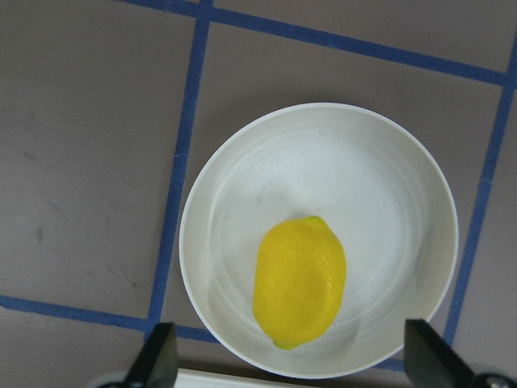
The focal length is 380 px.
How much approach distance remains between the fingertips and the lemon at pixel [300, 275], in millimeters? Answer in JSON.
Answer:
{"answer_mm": 78}
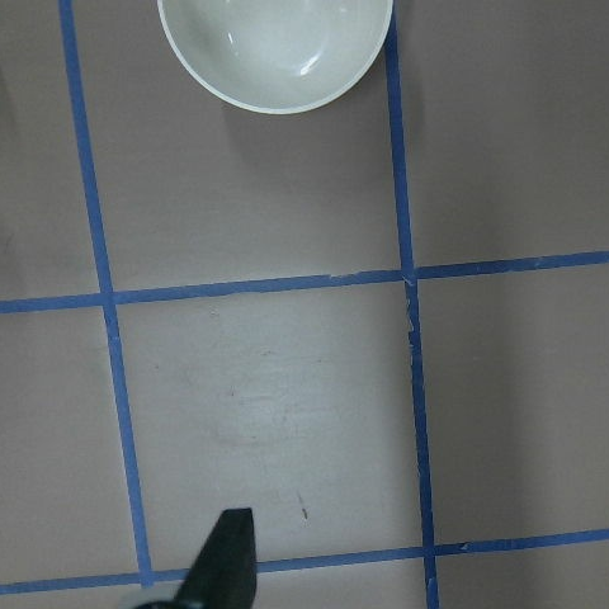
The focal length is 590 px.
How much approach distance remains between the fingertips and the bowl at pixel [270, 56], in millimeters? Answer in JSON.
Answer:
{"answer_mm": 310}
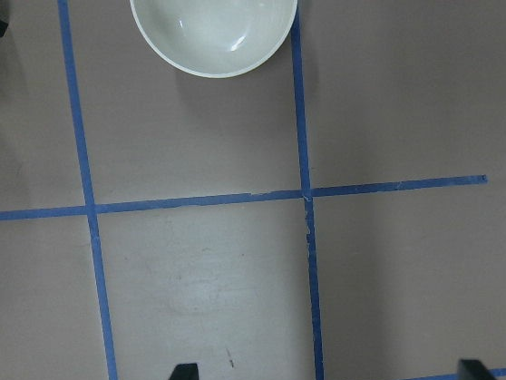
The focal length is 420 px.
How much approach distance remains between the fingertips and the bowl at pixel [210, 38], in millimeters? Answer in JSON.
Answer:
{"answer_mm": 311}
